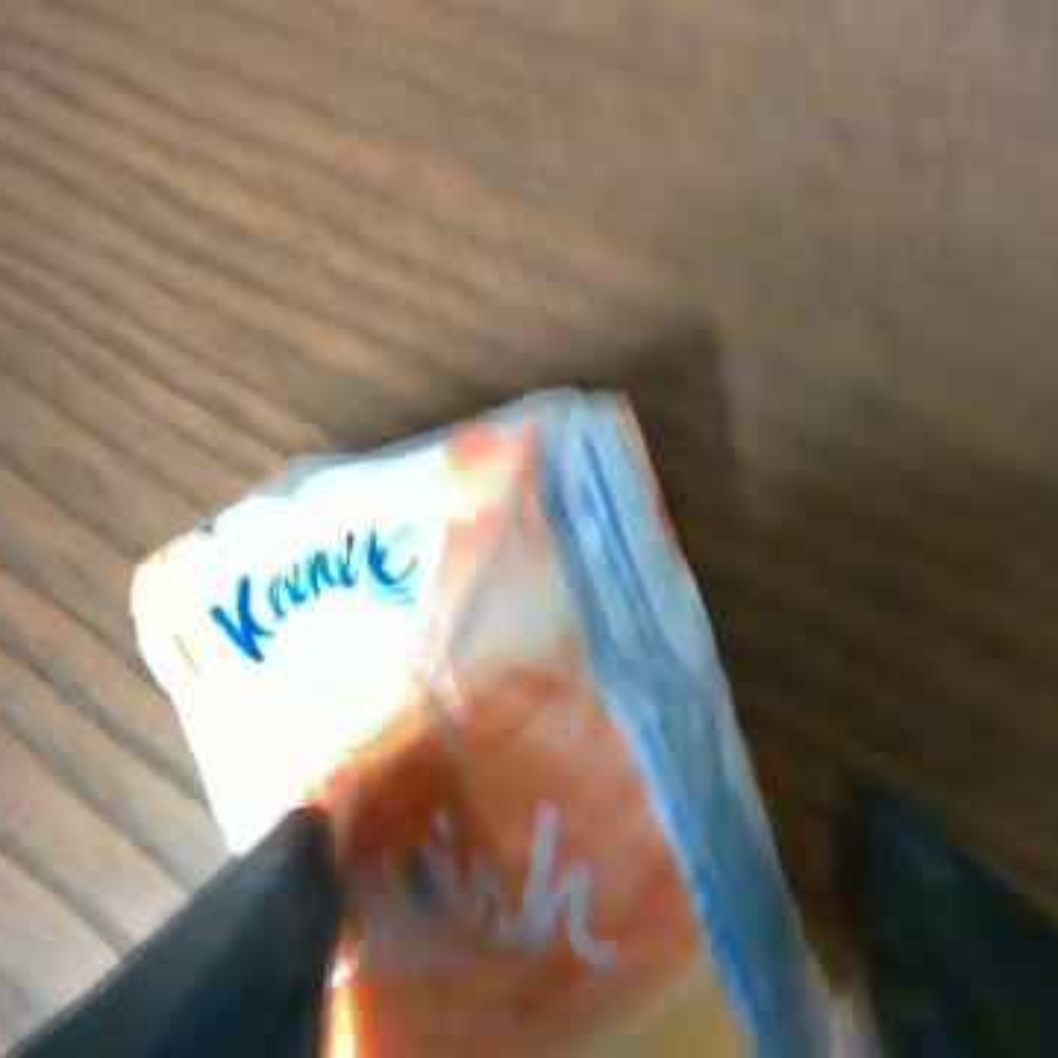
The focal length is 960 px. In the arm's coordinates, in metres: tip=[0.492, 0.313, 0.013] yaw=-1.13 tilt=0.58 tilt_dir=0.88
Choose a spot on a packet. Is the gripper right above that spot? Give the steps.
Packet: pixel (427, 677)
Going straight down, the gripper lands at: (559, 875)
Error right in the picture ≈ -0.007 m
Error up in the picture ≈ 0.020 m
Picture right, in the arm's axes = (cos(yaw), sin(yaw)) = (cos(-1.13), sin(-1.13)) = (0.427, -0.904)
Picture up, in the arm's axes = (-sin(yaw), cos(yaw)) = (0.904, 0.427)
Move = error right × picture right + error up × picture up = -0.007 × (0.427, -0.904) + 0.020 × (0.904, 0.427) = (0.015, 0.015) m
New position = tip + move = (0.492, 0.313) + (0.015, 0.015) = (0.507, 0.328) m
Distance to move = √(0.015² + 0.015²) = 0.021 m
Lined up (within 0.02 m)? 0.021 ≥ 0.02, so no
